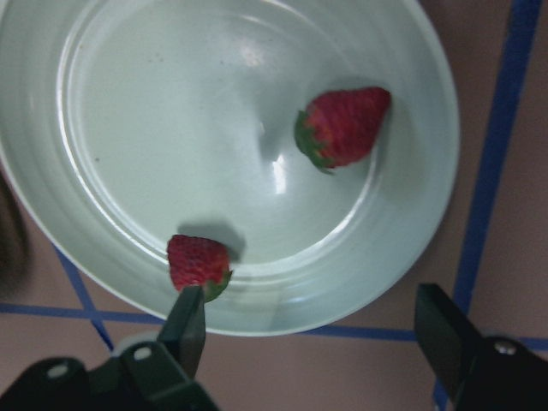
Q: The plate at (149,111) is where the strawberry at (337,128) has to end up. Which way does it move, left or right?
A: Left
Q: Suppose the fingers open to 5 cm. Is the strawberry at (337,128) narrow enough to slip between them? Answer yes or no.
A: Yes
